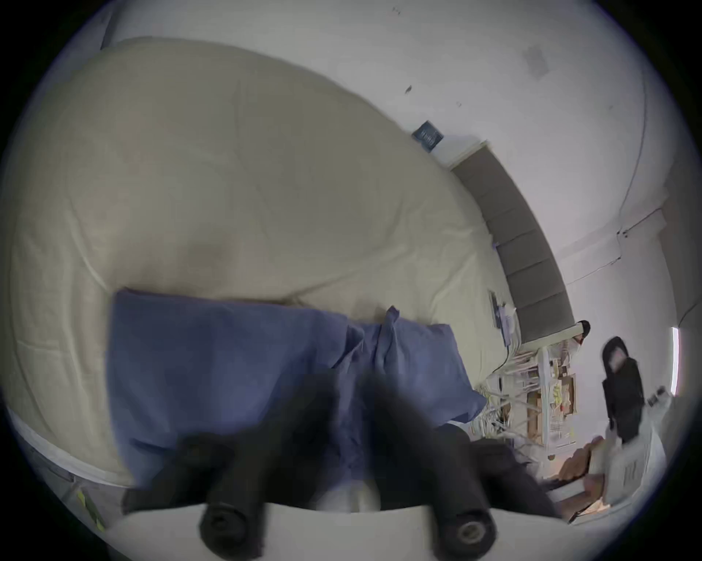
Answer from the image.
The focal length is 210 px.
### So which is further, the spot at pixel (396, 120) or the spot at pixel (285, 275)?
spot at pixel (396, 120)

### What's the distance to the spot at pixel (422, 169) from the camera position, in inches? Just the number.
26

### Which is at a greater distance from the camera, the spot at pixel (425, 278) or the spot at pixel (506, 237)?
spot at pixel (506, 237)

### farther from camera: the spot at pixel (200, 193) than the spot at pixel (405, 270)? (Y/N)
N

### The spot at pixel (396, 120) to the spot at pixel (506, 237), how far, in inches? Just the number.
33

